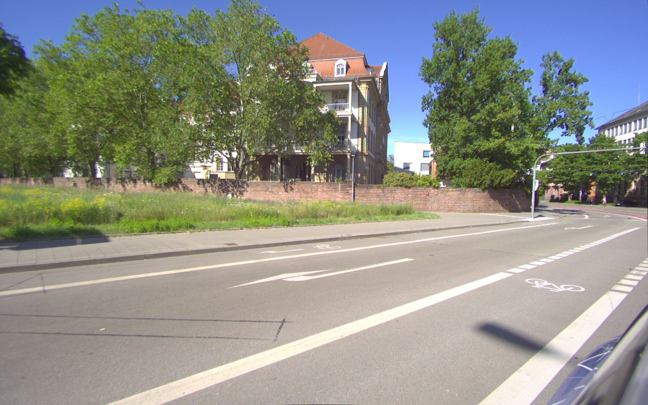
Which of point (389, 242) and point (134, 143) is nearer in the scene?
point (389, 242)

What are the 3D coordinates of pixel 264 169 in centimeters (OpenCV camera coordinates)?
(-756, -377, 4589)

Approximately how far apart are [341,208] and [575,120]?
82.2ft

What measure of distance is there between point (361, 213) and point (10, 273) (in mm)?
15852

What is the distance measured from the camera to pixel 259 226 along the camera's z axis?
13.3m

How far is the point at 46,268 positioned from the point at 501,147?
33240 mm

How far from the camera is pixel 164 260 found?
7.87 m

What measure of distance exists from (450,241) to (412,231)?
3.13m

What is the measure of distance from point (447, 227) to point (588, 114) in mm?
22427

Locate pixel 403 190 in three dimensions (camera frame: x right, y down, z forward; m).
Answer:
(7.49, -0.75, 30.09)

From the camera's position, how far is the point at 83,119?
35537 mm

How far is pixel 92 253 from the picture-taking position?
7.75m

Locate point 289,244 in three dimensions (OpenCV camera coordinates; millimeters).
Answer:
(-955, 1396, 10695)

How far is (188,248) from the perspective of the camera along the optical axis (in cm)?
877

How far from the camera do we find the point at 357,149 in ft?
139

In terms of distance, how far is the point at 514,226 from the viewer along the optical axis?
18.4 m

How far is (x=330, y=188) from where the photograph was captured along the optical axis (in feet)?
99.3

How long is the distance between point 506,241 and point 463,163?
75.0 ft

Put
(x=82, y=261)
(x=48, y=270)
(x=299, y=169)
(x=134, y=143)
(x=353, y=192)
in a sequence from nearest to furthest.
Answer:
(x=48, y=270) < (x=82, y=261) < (x=353, y=192) < (x=134, y=143) < (x=299, y=169)

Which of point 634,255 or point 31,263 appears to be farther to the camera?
point 634,255

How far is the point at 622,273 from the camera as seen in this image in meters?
6.94

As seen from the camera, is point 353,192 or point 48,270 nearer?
point 48,270

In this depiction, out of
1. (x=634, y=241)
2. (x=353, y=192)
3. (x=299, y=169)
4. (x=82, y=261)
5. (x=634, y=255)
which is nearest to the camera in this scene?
(x=82, y=261)
